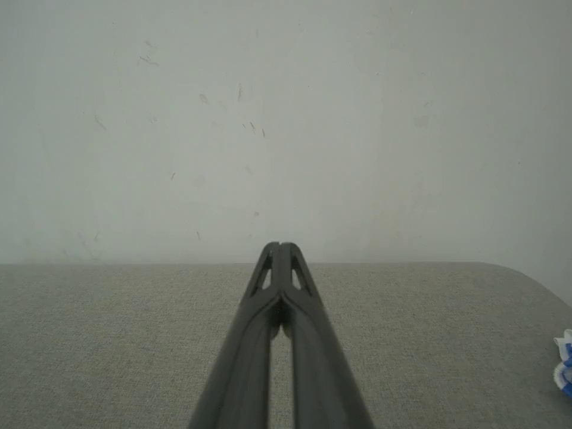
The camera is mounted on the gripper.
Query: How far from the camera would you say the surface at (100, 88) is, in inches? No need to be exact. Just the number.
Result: 19
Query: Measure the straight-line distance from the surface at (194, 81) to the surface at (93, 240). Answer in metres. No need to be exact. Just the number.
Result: 0.41
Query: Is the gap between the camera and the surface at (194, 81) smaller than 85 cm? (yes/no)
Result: Yes
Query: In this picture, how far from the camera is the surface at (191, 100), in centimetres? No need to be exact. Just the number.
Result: 49
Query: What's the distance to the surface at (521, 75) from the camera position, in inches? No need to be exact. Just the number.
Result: 17
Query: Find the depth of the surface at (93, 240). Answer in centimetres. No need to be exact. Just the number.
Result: 62
